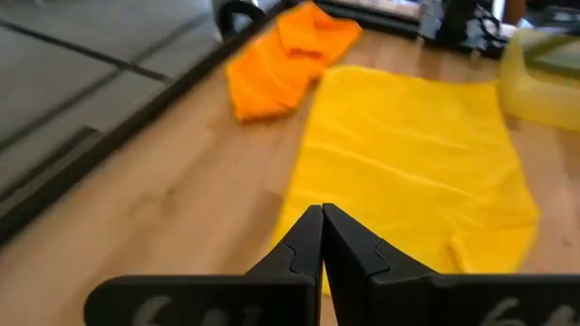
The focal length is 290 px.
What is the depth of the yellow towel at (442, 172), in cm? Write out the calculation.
Real size ≈ 28.8 cm
Opposite edges: (301, 147), (527, 188)
Apparent size = sqrt((527 - 301)^2 + (188 - 147)^2) = 230 px
Distance = focal length * real size / apparent size = 290 * 28.8 / 230 = 36.3 cm
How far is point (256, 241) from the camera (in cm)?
30.2
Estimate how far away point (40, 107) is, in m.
1.67
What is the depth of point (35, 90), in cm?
177.9
